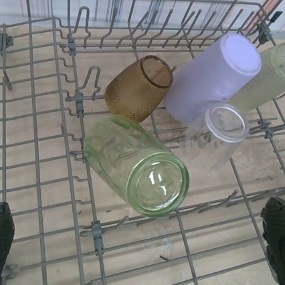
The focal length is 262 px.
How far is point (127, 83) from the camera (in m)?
0.332
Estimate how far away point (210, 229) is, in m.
0.379
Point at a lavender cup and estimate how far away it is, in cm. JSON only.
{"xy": [213, 77], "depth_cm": 31.7}
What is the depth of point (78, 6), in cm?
51.4
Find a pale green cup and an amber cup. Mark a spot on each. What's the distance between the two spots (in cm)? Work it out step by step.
Pale green cup: pixel (270, 83), depth ≈ 35.7 cm
Amber cup: pixel (137, 88), depth ≈ 32.4 cm
Difference across the image ≈ 18.4 cm
Depth difference = 35.7 - 32.4 = 3.3 cm
Total distance = √(difference across the image² + depth difference²) = √(18.4² + 3.3²) = 18.7 cm
